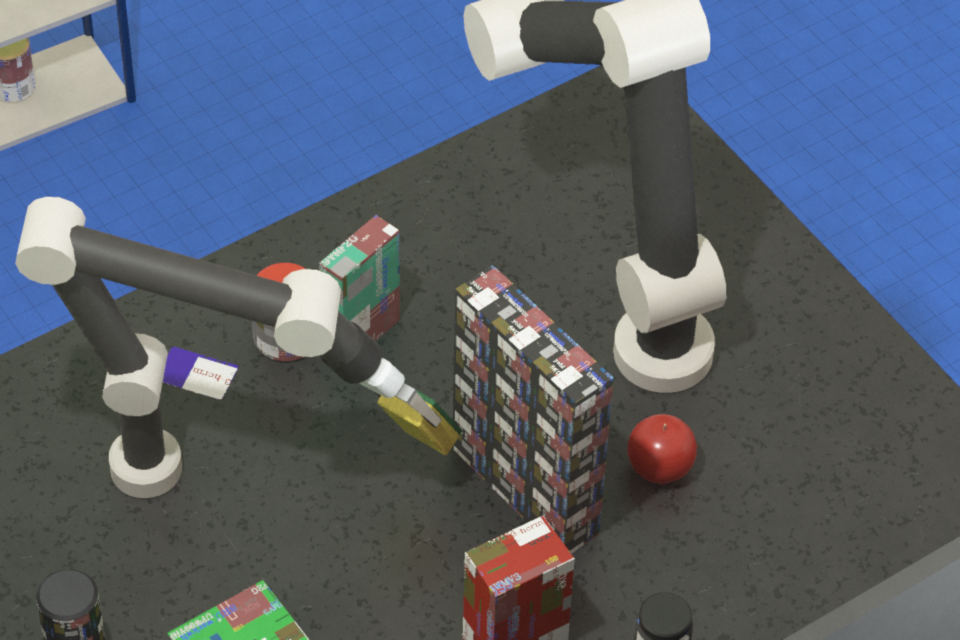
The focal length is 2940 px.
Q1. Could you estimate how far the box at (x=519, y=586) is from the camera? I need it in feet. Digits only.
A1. 10.2

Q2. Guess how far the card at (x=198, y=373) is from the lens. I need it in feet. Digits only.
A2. 11.5

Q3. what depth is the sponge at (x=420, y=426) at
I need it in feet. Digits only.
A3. 10.6

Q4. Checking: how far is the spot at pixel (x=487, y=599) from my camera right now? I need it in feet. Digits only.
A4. 10.3

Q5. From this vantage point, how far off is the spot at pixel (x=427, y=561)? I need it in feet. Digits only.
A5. 10.9

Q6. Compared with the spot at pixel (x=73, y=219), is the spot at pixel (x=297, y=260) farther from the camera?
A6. yep

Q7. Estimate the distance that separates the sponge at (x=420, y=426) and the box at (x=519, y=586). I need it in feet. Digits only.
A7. 0.8

